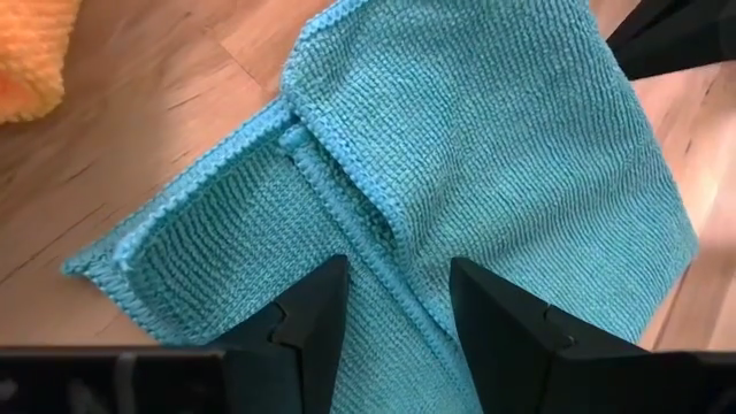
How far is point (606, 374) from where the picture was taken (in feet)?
0.152

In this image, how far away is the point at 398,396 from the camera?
0.374ft

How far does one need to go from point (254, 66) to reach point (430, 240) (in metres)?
0.070

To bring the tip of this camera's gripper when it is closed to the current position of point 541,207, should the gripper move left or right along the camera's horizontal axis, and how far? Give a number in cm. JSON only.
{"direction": "right", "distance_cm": 4.8}

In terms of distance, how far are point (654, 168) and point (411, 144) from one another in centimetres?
10.9

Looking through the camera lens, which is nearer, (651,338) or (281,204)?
(281,204)

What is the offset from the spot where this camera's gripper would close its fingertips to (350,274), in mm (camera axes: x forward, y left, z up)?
(-3, 16, 1)

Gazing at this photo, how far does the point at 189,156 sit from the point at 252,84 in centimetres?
2.5

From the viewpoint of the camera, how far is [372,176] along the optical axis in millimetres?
100

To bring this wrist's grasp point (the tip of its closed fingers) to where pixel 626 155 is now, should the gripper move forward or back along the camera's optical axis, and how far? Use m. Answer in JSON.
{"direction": "forward", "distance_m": 0.028}

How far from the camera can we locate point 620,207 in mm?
147

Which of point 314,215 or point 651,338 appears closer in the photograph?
point 314,215

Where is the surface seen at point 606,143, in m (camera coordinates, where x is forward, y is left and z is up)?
(0.134, -0.086, 0.024)

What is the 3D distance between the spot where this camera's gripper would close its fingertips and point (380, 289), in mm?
9

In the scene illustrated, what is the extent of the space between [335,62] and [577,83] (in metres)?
0.082

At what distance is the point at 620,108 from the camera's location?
0.425 ft

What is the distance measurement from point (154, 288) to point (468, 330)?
7.3 centimetres

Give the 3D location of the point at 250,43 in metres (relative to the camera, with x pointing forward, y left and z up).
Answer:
(0.099, 0.032, 0.044)

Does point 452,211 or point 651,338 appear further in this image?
point 651,338

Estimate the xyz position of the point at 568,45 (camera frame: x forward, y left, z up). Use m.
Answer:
(0.117, -0.063, 0.052)

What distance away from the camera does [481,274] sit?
0.090 meters

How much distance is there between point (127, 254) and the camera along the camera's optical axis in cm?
7.9

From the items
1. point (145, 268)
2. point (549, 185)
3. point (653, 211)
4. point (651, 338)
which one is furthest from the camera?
point (651, 338)

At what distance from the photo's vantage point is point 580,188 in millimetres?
134

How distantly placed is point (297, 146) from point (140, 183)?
0.038 meters

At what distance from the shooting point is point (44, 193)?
3.12 inches

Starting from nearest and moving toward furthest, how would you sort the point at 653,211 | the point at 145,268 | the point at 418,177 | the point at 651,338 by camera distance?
the point at 145,268 < the point at 418,177 < the point at 653,211 < the point at 651,338
